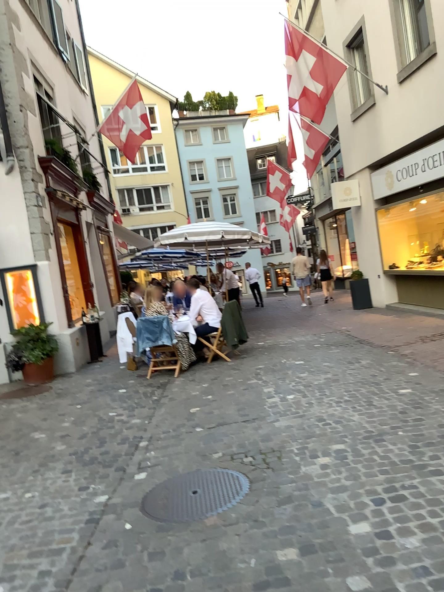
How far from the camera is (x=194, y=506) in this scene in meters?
3.05

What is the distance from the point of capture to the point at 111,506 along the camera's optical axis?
324cm

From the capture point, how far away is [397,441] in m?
3.52

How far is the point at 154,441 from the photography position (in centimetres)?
438

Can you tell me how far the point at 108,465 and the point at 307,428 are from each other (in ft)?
5.38

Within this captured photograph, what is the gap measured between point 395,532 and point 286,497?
2.33 ft

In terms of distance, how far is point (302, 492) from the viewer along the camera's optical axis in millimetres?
2990

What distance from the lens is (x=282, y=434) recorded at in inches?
158

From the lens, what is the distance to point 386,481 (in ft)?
9.71

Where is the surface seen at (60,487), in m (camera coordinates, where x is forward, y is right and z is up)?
(3.59, -1.17, -1.45)

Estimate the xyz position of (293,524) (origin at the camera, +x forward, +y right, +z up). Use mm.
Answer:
(2650, 391, -1266)

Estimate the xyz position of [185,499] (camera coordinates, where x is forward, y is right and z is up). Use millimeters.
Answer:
(3154, -230, -1344)

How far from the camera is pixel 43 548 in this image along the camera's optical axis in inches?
111

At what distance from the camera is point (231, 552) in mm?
2492
